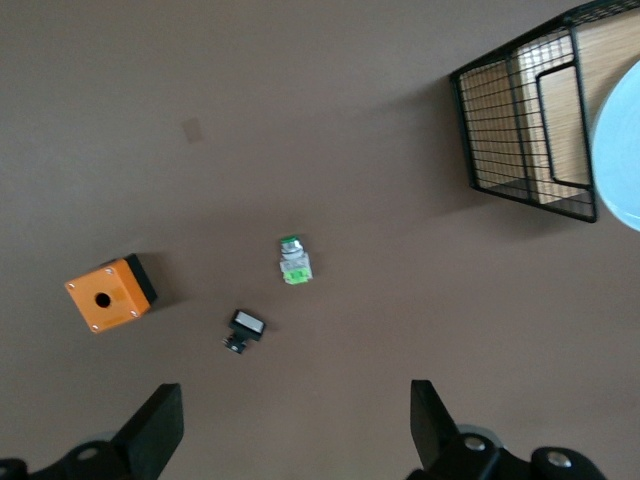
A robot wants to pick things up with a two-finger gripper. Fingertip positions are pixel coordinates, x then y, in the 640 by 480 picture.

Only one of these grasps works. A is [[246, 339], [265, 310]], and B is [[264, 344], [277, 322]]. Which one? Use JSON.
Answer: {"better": "A", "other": "slips"}

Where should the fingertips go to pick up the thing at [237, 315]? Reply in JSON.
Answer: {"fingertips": [[224, 312], [274, 330]]}

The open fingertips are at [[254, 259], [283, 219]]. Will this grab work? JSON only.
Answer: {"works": false, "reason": "misses"}

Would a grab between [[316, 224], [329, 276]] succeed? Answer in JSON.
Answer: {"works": false, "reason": "misses"}

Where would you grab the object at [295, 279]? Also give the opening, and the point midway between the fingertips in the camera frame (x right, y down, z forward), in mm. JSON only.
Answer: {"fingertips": [[274, 261], [315, 254]], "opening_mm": 60, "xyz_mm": [-41, 19, 561]}

